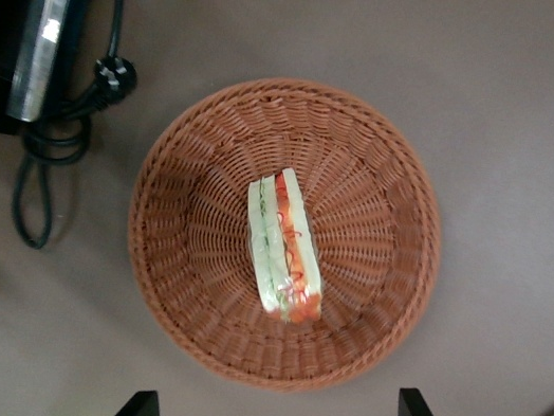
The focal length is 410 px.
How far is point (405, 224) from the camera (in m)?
0.390
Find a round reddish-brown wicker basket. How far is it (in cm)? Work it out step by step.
Pixel: (165, 159)
Endpoints: (186, 111), (382, 357)
Size in the image = √((382 - 186)² + (357 - 111)²) = 315 px
Actual size ≈ 28.7 cm
Distance from the camera = focal length × actual size / size in the image = 410 × 28.7 / 315 = 37.4 cm
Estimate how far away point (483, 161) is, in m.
0.400
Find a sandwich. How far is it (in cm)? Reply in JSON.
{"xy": [284, 249], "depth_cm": 33.2}
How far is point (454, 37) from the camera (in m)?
0.382
